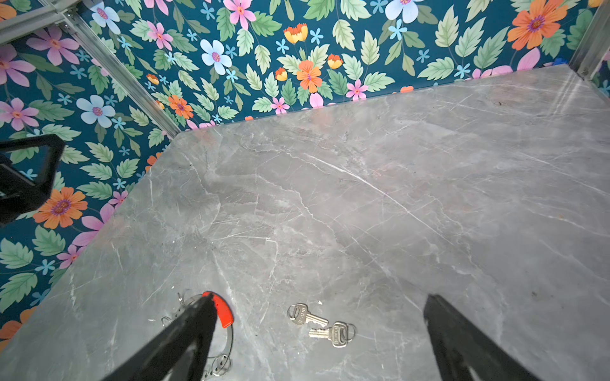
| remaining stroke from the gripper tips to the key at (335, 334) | 10.1 cm |
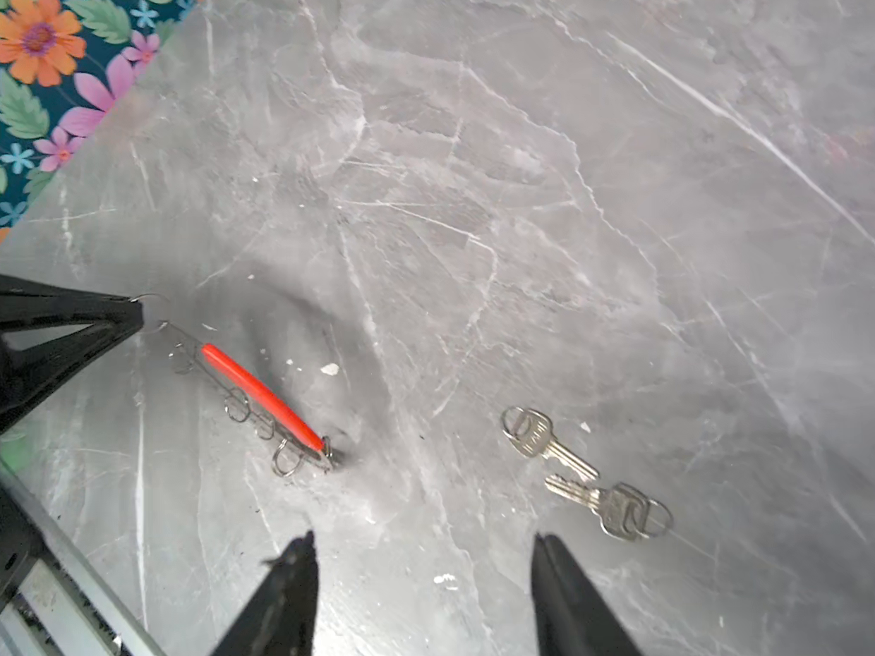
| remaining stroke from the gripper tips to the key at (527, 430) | 15.5 cm |
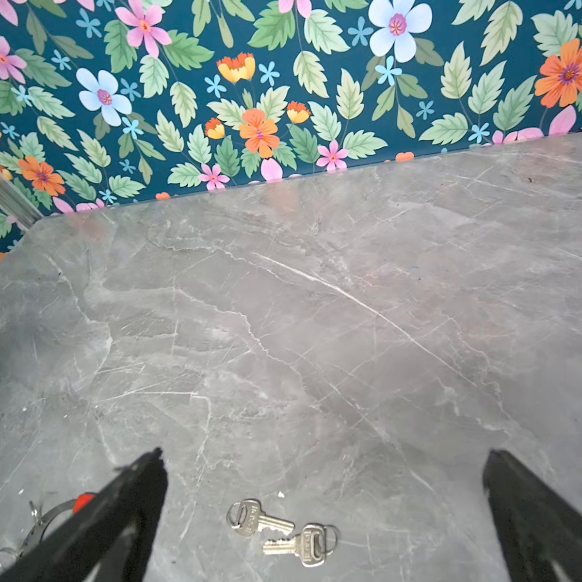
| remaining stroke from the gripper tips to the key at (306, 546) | 8.0 cm |
